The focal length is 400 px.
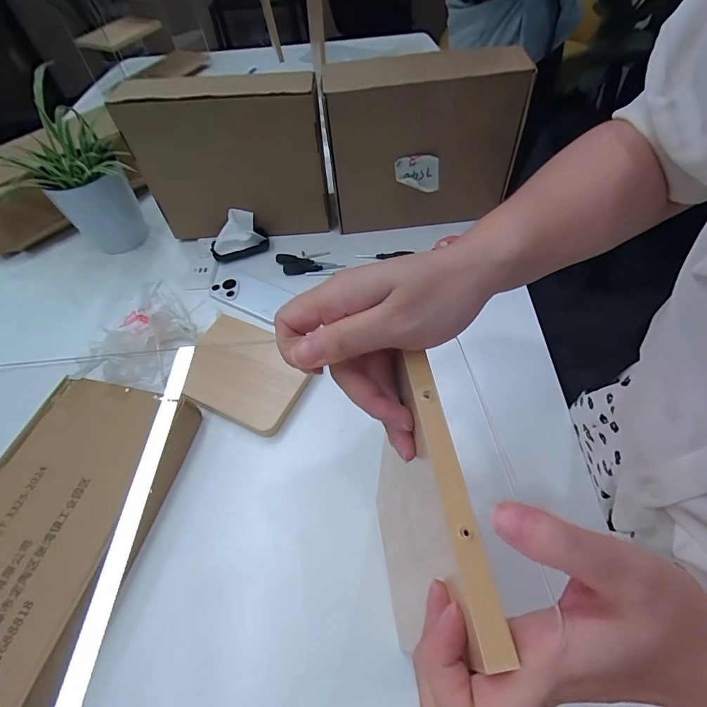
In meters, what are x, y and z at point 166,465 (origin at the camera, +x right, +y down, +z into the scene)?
(-0.235, 0.141, 0.499)

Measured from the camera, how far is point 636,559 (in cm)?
14.5

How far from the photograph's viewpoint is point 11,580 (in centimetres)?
42.5

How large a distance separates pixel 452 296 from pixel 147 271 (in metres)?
0.74

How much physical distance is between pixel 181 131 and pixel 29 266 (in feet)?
1.57

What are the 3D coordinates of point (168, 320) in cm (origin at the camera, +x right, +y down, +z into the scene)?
(-30.7, -5.5, 65.7)

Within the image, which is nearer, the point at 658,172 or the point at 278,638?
the point at 658,172

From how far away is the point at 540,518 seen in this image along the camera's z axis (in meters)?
0.15

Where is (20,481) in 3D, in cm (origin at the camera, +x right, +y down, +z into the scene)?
(-41.3, 15.9, 49.1)

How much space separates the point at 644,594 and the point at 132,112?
2.849ft

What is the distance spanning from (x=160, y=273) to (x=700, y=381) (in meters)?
0.81

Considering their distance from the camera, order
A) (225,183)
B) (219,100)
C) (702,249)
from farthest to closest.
1. (225,183)
2. (219,100)
3. (702,249)

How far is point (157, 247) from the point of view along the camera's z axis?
0.86 meters

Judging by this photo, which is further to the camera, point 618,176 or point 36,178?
point 36,178

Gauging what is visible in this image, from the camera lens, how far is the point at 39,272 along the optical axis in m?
0.85

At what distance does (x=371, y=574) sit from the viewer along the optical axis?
1.470 feet

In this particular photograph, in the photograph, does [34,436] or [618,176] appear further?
[34,436]

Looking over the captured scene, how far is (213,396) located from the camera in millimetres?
564

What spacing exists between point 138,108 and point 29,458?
0.57m

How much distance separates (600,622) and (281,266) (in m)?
0.69

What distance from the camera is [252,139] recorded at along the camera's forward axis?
0.77 m

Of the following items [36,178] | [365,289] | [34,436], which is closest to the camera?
[365,289]

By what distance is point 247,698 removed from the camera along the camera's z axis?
38.1cm
